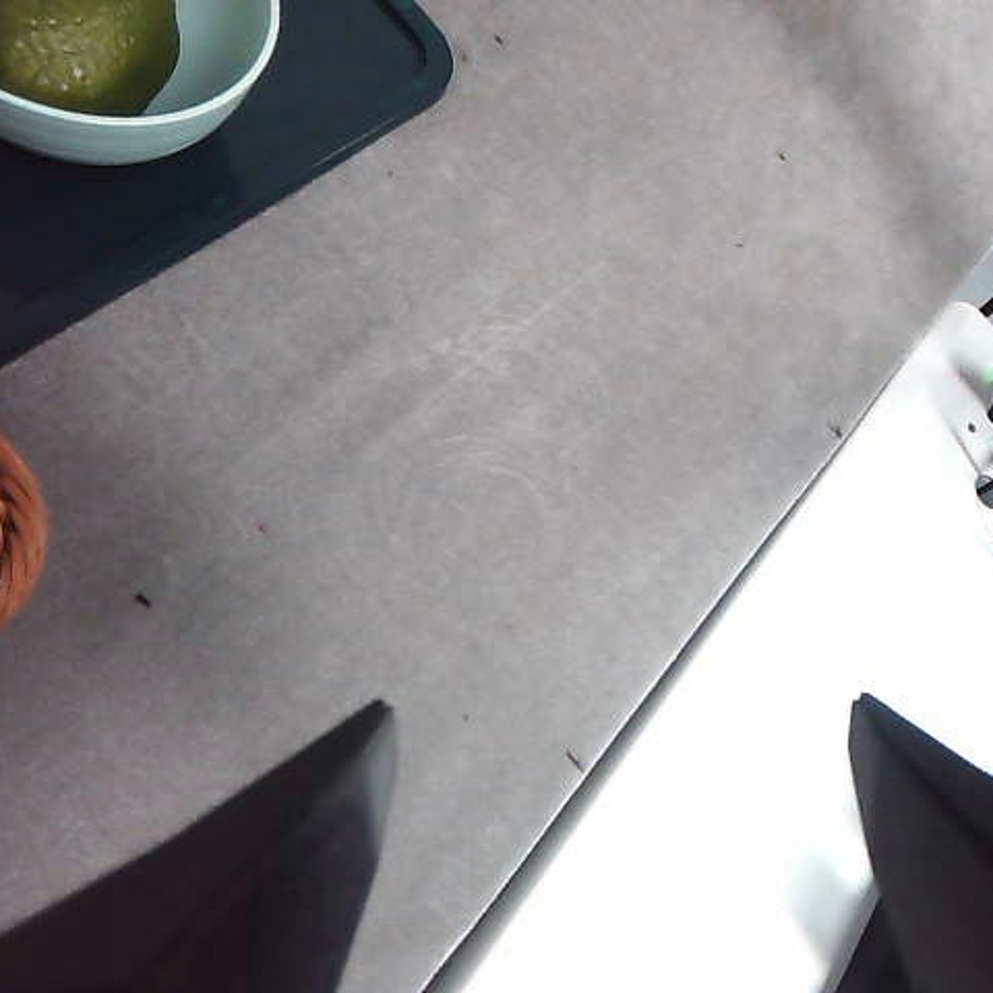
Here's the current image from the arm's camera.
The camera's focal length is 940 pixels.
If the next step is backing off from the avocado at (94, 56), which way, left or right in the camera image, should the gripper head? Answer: right
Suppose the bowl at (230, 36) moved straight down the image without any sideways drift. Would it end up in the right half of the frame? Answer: no
